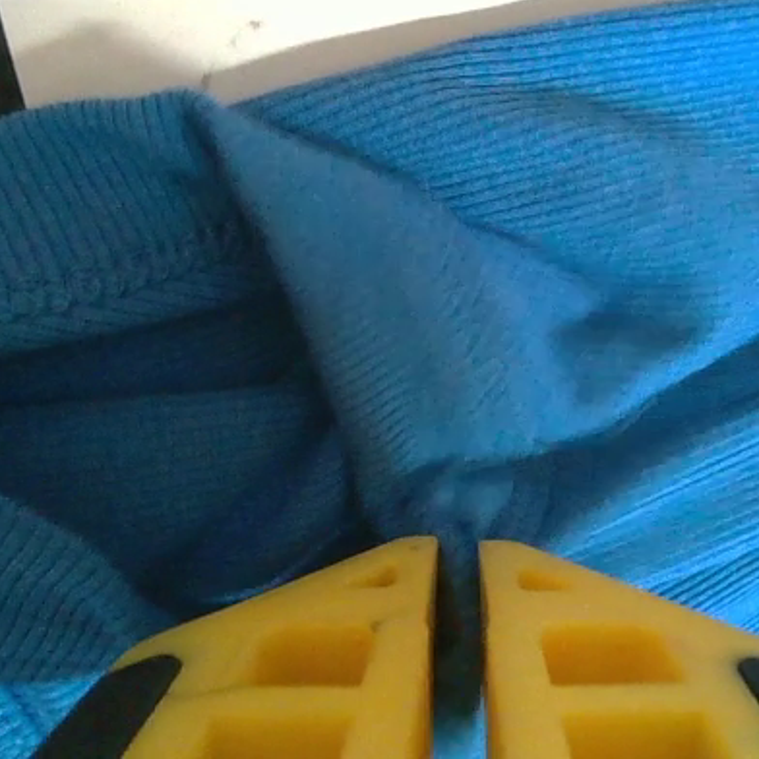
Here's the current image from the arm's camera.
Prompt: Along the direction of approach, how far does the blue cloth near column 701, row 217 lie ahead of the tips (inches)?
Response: For the fingertips to be even with the blue cloth near column 701, row 217, the arm must advance 1.6 inches.

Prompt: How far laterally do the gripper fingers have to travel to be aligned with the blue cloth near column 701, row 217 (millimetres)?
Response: The side offset from the fingertips to the blue cloth near column 701, row 217 works out to 37 millimetres right.

